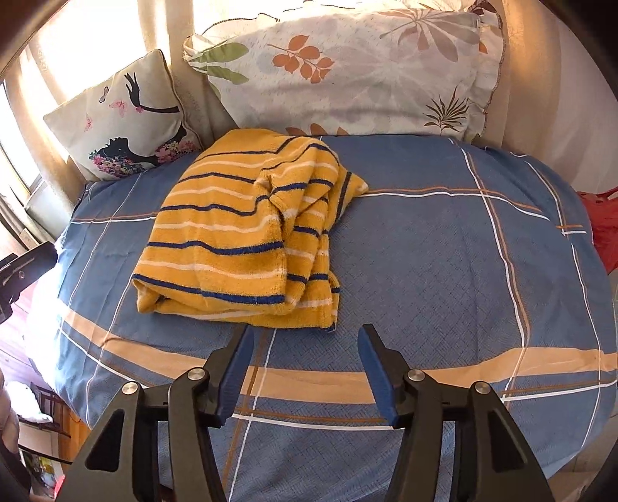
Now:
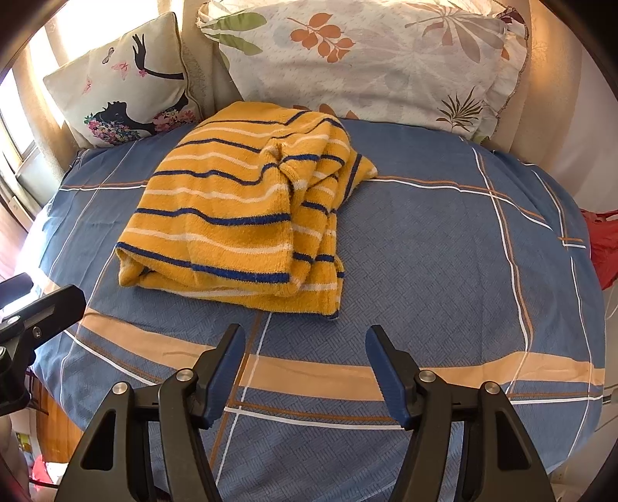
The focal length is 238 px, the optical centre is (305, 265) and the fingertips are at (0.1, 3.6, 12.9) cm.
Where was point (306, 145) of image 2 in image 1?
[293, 174]
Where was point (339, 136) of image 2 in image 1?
[326, 159]
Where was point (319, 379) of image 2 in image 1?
[321, 385]
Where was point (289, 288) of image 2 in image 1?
[285, 307]
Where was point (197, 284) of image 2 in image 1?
[208, 308]
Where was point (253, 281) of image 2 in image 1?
[254, 303]
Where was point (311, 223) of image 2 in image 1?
[303, 246]
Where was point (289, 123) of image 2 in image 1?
[278, 151]
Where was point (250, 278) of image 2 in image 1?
[251, 301]
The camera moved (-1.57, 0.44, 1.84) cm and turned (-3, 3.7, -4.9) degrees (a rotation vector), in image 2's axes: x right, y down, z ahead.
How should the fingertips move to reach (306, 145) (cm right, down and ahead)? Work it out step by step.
In image 1: (293, 174)
Lens distortion: small
Corrected for the turn = (293, 174) rotated by (3, -3.7, 4.9) degrees = (286, 158)
Disparity in x = 286 - 306 = -20 px
Pixels from centre = 286 - 305 = -19 px
Depth = (focal length · move right - pixels from centre · move ahead) / disparity = (238 · (-1.57) - (-19) · 1.84) / (-20) = (-373.66 - (-34.96)) / (-20) = -338.7 / (-20) = 16.9 cm
Right of the camera ≈ 0.0 cm
Down from the camera ≈ -9.4 cm
From the fingertips = (right, down, depth) - fingertips = (0.0, -9.4, 16.9) - (0.1, 3.6, 12.9) = (-0.1, -13.0, 4.0) cm
If I closed now, would that point be between the fingertips? no
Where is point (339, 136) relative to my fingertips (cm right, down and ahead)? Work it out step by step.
In image 1: (326, 159)
Lens distortion: too large to triangulate
Depth ≈ 19.3 cm
Right of the camera ≈ 3.1 cm
Down from the camera ≈ -11.8 cm
From the fingertips = (right, down, depth) - fingertips = (3.1, -11.8, 19.3) - (0.1, 3.6, 12.9) = (3.0, -15.4, 6.4) cm
If I closed now, would that point be between the fingertips? no
